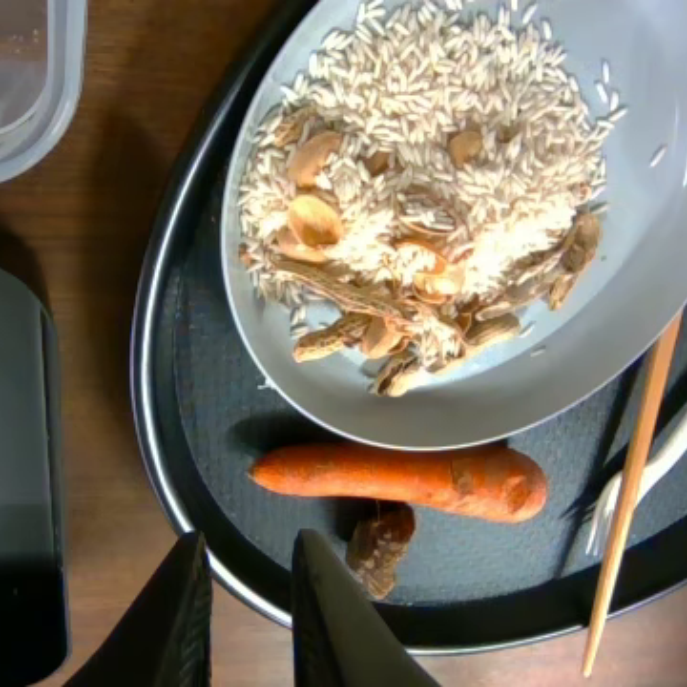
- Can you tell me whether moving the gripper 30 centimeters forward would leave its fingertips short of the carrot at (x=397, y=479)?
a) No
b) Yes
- a
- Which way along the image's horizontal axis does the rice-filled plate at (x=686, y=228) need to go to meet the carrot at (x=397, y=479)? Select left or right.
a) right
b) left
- b
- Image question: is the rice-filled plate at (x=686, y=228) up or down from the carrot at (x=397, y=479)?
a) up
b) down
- a
